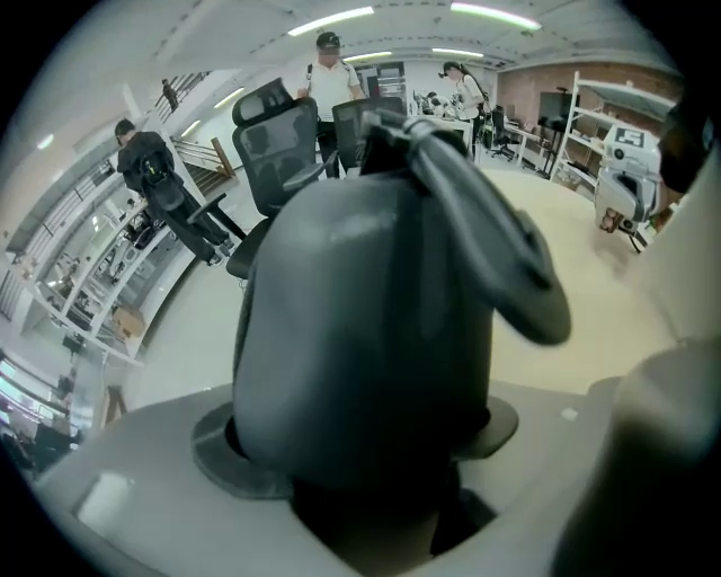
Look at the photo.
| the spot at pixel x=242, y=251 distance from lens | 789 mm |
| estimated 3D distance, the spot at pixel x=267, y=161 to the spot at pixel x=221, y=305 | 1227 mm |
| depth reading for the spot at pixel x=269, y=204 | 895 mm |
| closer to viewer the spot at pixel x=261, y=178 vs the spot at pixel x=221, y=305 | the spot at pixel x=261, y=178 |
